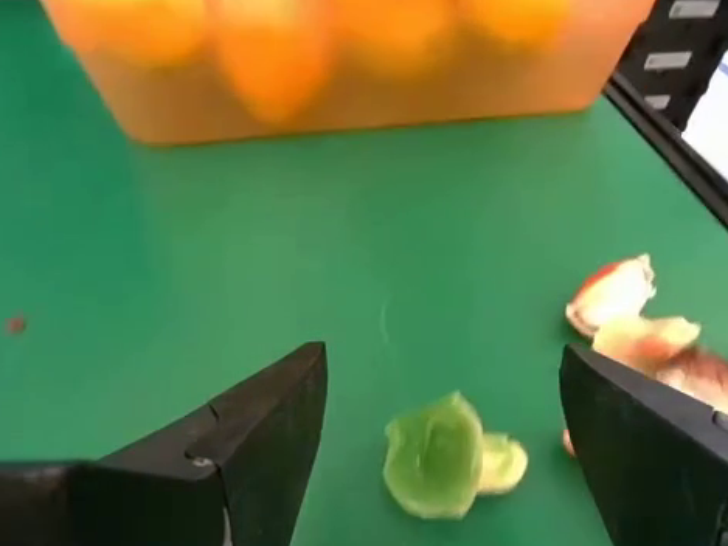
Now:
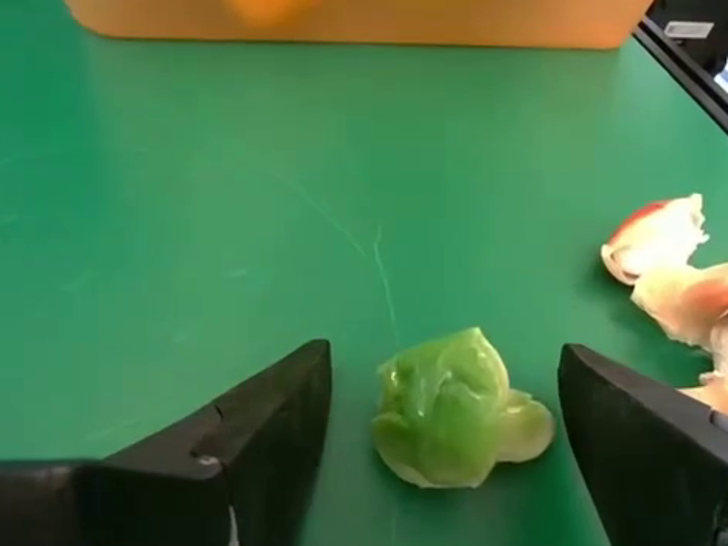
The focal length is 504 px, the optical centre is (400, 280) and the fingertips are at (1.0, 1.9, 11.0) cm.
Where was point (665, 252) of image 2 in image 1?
[619, 307]
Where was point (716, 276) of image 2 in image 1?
[653, 331]
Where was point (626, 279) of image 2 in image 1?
[588, 332]
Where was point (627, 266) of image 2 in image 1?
[588, 320]
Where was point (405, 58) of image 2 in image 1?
[403, 137]
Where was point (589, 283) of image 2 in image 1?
[557, 335]
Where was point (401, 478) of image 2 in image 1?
[406, 512]
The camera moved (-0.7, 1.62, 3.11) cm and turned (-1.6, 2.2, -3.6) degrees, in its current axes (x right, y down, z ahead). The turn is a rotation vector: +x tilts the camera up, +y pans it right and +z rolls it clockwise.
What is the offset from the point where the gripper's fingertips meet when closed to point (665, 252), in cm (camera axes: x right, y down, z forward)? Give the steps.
In image 1: (619, 307)
Lens distortion: small
Corrected for the turn = (619, 307) rotated by (1.6, -2.2, 3.6) degrees = (594, 305)
Parallax in x = 594 − 665 = -71 px
Pixels from centre = 594 − 400 = 194 px
Depth = (focal length × move right − pixels from centre × move ahead) ÷ parallax = (504 × (-0.7) − 194 × 3.11) ÷ (-71) = (-352.8 − 603.34) ÷ (-71) = -956.14 ÷ (-71) = 13.5 cm
Right of the camera = (x − centre x) × depth ÷ focal length = (665 − 400) × 13.5 ÷ 504 = 7.1 cm
Down from the camera = (y − centre y) × depth ÷ focal length = (252 − 280) × 13.5 ÷ 504 = -0.8 cm
From the fingertips = (right, down, depth) − fingertips = (7.1, -0.8, 13.5) − (1.0, 1.9, 11.0) = (6.1, -2.7, 2.5) cm
Between the fingers? no
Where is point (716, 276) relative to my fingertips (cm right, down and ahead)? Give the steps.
In image 1: (653, 331)
Lens distortion: small
Corrected for the turn = (653, 331) rotated by (1.6, -2.2, 3.6) degrees = (625, 331)
Parallax in x = 625 − 716 = -91 px
Pixels from centre = 625 − 400 = 225 px
Depth = (focal length × move right − pixels from centre × move ahead) ÷ parallax = (504 × (-0.7) − 225 × 3.11) ÷ (-91) = (-352.8 − 699.75) ÷ (-91) = -1052.55 ÷ (-91) = 11.6 cm
Right of the camera = (x − centre x) × depth ÷ focal length = (716 − 400) × 11.6 ÷ 504 = 7.3 cm
Down from the camera = (y − centre y) × depth ÷ focal length = (276 − 280) × 11.6 ÷ 504 = -0.1 cm
From the fingertips = (right, down, depth) − fingertips = (7.3, -0.1, 11.6) − (1.0, 1.9, 11.0) = (6.3, -2.0, 0.6) cm
Between the fingers? no
